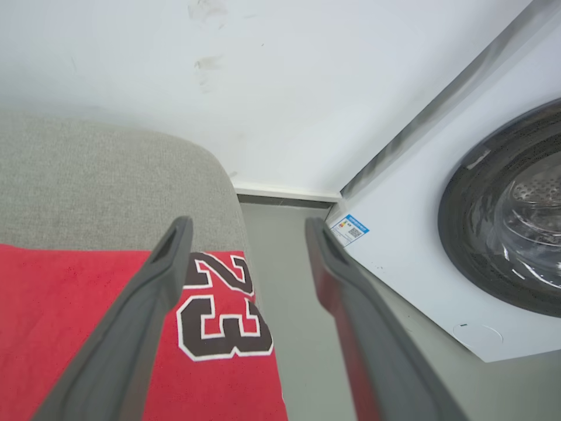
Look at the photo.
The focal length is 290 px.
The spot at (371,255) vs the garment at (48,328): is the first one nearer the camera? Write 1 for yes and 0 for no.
0
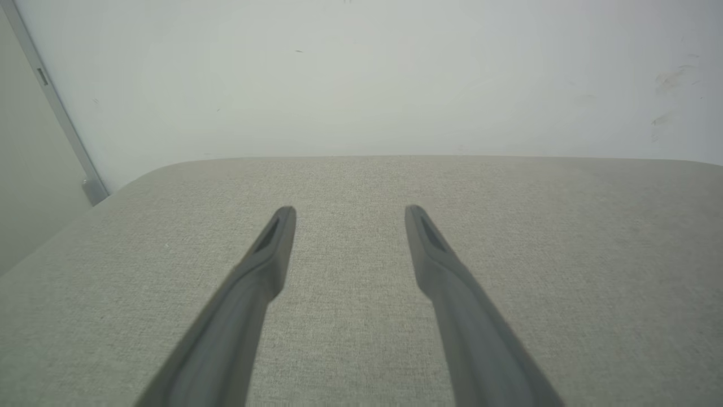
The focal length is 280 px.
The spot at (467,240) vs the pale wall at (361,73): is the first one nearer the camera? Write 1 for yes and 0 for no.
1
